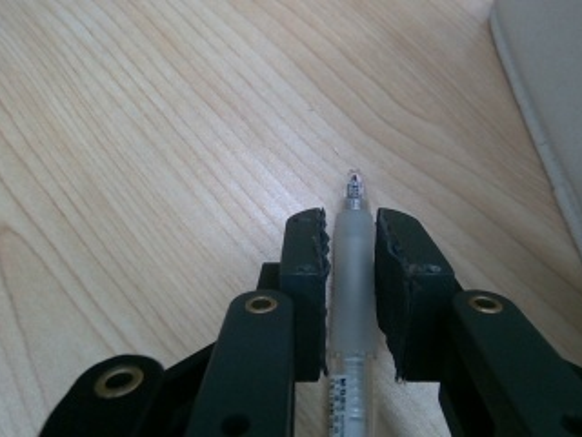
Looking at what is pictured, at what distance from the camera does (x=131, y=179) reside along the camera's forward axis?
12.6 centimetres

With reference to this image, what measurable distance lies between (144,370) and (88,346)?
5.6 cm

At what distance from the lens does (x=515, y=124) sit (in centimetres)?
13.7

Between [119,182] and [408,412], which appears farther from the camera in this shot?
[119,182]

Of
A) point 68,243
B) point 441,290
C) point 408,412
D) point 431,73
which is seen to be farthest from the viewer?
point 431,73

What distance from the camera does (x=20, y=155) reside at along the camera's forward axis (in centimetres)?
13.0

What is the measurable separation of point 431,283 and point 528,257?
6.5 cm

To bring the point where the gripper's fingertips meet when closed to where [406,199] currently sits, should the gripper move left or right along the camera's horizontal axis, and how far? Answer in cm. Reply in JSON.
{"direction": "right", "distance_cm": 2.0}

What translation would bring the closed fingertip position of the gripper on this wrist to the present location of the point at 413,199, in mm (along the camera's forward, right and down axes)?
(12, 23, -15)

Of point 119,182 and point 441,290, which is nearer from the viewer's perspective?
point 441,290

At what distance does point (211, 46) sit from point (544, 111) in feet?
0.395

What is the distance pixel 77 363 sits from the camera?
10.3 cm

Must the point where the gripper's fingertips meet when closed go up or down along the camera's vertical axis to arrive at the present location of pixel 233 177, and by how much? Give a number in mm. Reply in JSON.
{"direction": "up", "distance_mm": 21}

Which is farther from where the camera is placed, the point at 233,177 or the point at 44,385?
the point at 233,177

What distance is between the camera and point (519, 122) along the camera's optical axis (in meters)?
0.137

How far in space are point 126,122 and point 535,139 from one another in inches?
5.51

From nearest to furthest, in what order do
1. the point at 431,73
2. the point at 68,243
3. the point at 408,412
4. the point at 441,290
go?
the point at 441,290 → the point at 408,412 → the point at 68,243 → the point at 431,73

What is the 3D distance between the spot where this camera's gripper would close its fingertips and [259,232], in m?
0.027

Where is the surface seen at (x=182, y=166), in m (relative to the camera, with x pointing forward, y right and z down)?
(0.128, -0.034, -0.016)

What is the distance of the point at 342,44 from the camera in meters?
0.152

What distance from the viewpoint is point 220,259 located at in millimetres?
115

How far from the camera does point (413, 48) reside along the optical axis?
152 mm

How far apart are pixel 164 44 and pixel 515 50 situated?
0.426 ft

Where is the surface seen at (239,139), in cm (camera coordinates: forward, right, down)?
(13.3, -1.7, -2.6)

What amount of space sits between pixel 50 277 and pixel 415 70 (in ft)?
0.457

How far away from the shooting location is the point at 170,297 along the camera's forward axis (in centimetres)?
11.0

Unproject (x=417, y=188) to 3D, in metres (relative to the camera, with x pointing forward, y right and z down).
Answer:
(0.125, 0.041, -0.010)
